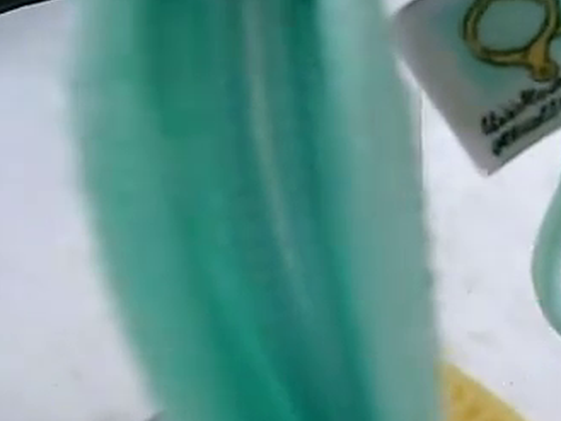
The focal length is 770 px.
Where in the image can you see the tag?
[505, 55]

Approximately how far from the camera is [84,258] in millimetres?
334

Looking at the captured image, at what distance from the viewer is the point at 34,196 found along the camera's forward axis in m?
0.364

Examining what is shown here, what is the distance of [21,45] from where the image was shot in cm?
45.5

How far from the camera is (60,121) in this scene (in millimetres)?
404

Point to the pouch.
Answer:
(261, 292)

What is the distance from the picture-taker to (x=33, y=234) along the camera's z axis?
347 millimetres
